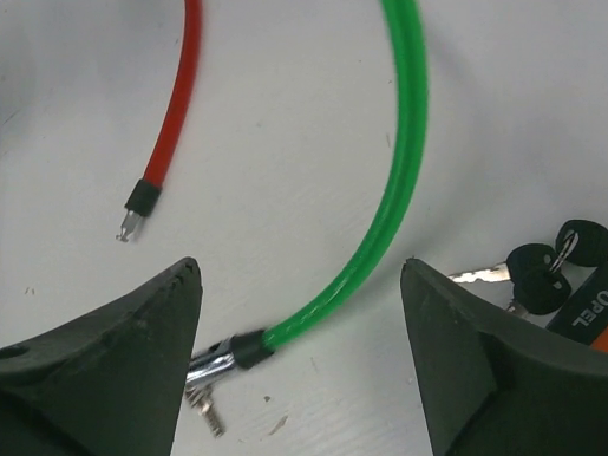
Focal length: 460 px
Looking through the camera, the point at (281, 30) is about 35 centimetres away.
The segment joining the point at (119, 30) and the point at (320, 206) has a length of 30 centimetres.
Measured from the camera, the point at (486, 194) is 25 centimetres away.
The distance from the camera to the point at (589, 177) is 23 centimetres.
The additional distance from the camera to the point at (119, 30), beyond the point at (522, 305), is 21 centimetres.
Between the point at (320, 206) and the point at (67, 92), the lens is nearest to the point at (320, 206).
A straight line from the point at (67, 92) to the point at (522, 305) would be 44 centimetres long.
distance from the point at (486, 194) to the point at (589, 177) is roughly 5 centimetres
